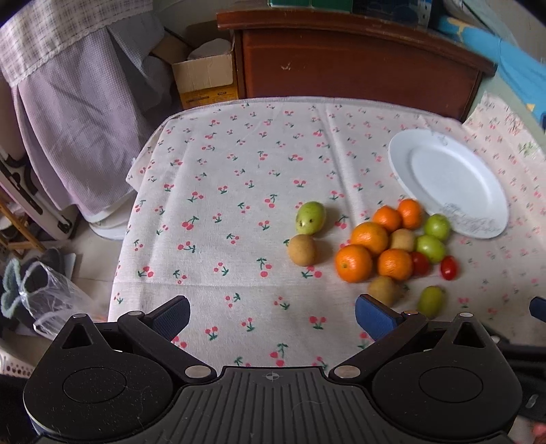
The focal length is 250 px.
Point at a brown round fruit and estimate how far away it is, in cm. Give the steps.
Location: (302, 250)
Edge pixels: (302, 234), (302, 266)
Apparent span = 266 - 234 = 32 px
True span: about 2.7 cm
Depth = focal length * true span / apparent span = 250 * 2.7 / 32 = 21.1 cm
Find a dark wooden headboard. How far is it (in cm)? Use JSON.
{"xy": [358, 65], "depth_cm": 31.6}
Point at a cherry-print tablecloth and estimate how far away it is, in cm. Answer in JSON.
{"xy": [239, 205], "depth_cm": 26.3}
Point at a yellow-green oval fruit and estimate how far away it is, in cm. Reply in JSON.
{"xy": [310, 218], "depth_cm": 22.7}
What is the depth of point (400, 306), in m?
0.199
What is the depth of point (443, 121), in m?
0.371
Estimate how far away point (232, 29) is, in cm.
26.1
